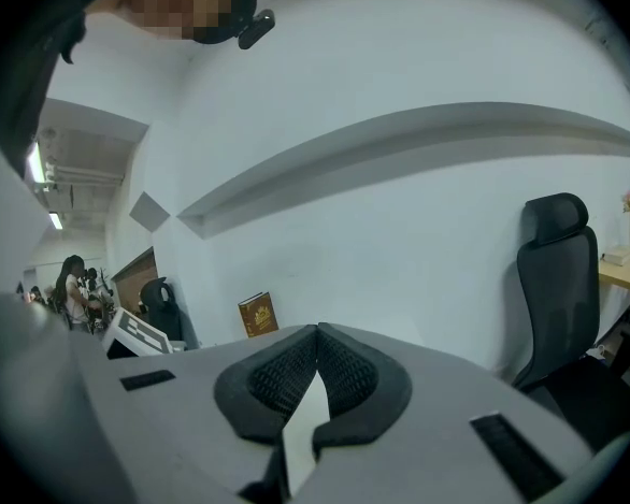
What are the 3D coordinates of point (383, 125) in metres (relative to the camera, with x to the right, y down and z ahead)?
(0.207, -0.388, 0.393)

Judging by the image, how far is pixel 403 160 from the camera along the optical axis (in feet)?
1.554

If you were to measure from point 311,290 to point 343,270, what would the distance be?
0.161 metres

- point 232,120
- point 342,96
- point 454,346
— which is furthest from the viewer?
point 232,120

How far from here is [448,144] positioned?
404 mm

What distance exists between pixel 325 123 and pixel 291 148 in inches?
5.14

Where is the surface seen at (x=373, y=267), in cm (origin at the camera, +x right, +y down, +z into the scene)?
(20.8, 5.5, 55.6)

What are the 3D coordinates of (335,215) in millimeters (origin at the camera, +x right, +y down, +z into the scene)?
(77, -135, 584)

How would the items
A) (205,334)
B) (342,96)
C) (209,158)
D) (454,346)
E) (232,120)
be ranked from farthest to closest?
(205,334)
(209,158)
(232,120)
(454,346)
(342,96)

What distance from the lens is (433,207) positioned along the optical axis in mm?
459

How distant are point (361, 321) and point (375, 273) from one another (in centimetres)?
20.2

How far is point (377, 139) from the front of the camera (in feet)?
1.562

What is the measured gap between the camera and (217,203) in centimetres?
75.2

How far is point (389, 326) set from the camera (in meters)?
0.556

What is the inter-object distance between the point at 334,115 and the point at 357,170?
0.206 m

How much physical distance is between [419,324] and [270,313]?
619mm

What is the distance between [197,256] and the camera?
0.812 meters

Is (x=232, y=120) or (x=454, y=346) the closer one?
(x=454, y=346)

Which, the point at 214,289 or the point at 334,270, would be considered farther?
the point at 214,289

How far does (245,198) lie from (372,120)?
2.041ft

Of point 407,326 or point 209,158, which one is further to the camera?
point 209,158

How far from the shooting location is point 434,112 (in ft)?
1.035

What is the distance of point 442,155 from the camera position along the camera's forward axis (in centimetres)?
42.0
